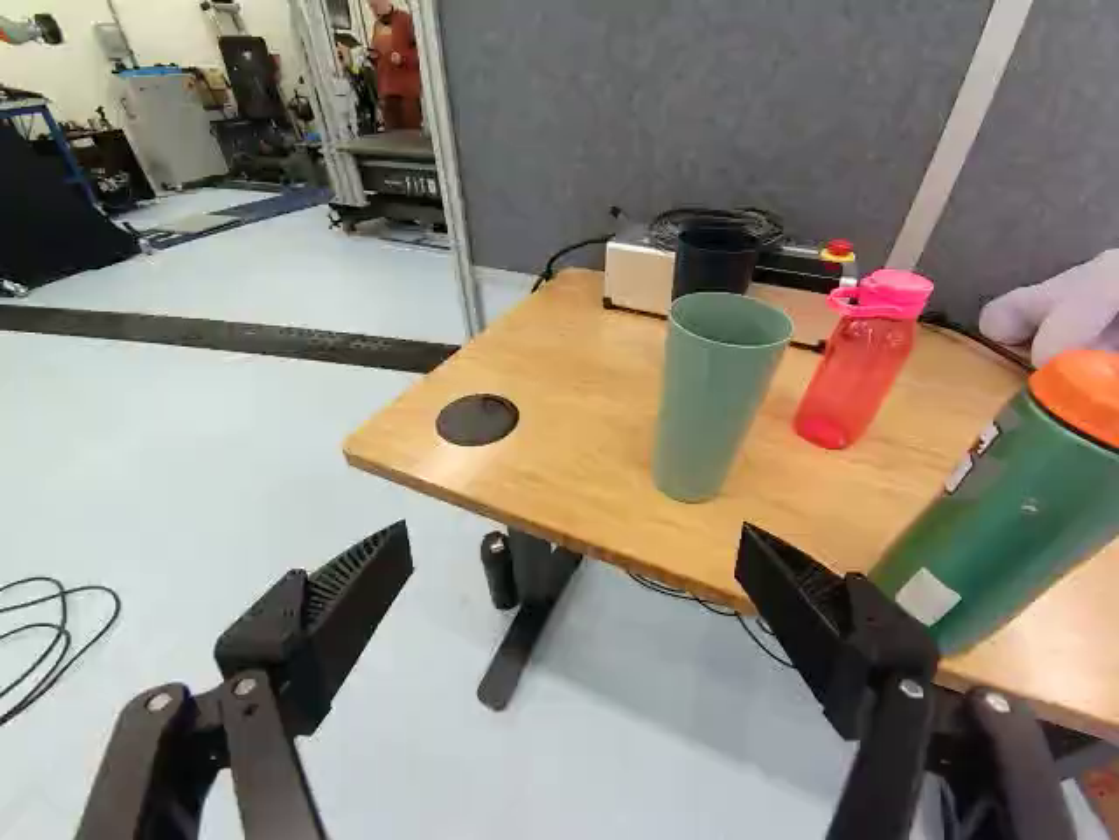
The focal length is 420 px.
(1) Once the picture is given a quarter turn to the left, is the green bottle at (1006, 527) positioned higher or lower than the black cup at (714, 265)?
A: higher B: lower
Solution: A
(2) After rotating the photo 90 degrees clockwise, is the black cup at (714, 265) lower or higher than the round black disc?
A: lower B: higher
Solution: A
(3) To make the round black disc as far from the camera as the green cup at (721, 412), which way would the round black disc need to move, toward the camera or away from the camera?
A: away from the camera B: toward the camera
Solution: B
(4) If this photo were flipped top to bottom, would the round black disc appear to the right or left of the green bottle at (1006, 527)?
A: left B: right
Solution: A
